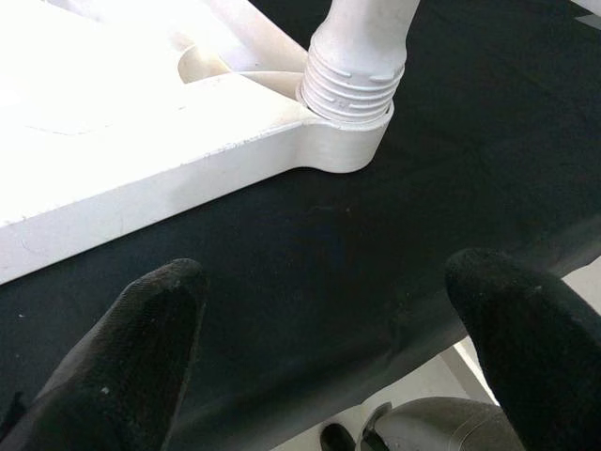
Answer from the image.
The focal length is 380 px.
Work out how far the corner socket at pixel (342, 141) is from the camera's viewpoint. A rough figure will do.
22 cm
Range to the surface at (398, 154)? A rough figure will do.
26 cm
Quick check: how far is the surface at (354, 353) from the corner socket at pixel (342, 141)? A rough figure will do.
12 cm
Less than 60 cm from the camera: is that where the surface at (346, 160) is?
Yes
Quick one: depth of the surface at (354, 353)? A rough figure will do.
19 cm
